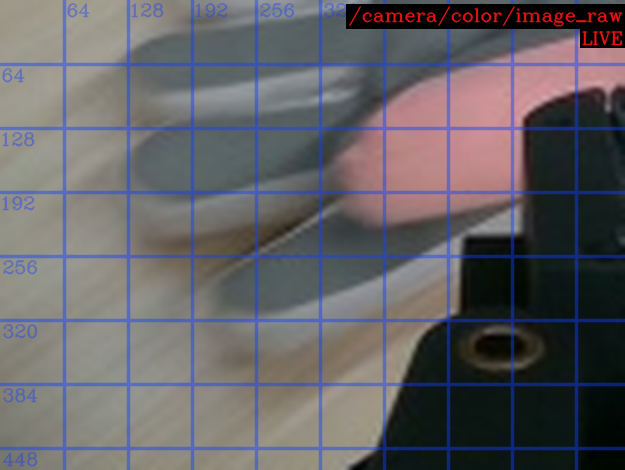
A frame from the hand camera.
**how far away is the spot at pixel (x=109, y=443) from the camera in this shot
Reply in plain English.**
Close to 10.6 in.

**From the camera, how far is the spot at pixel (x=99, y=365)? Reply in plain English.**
The camera is 10.8 in from the spot at pixel (x=99, y=365).

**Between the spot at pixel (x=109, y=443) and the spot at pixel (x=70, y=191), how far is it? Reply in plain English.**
That's roughly 2.6 in.

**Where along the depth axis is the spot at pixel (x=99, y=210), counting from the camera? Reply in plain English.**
11.4 in.

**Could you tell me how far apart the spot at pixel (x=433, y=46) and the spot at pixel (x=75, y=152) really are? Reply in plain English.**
About 3.9 in apart.

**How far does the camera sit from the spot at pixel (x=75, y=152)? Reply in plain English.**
Looks like 11.6 in.

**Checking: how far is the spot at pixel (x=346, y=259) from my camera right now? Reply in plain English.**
10.1 in or so.

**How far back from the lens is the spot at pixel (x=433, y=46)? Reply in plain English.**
10.5 in or so.

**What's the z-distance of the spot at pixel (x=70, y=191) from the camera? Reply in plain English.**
Close to 11.5 in.

